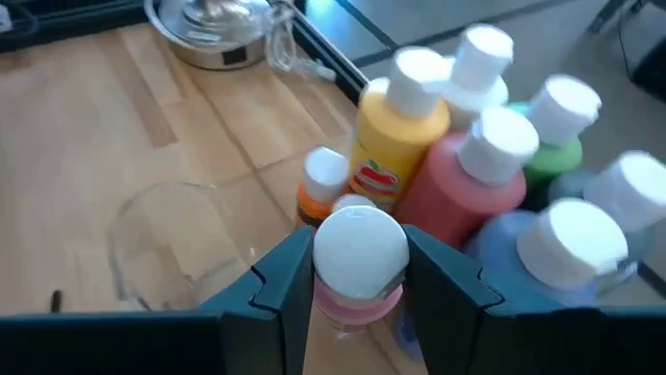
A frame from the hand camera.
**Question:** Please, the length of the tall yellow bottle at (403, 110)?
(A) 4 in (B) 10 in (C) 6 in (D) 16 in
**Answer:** A

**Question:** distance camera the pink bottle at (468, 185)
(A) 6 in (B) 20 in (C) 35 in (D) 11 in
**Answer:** A

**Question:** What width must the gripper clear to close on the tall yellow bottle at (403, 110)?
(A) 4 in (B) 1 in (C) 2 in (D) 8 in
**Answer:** C

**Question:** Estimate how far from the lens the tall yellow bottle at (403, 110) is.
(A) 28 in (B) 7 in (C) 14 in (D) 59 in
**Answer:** B

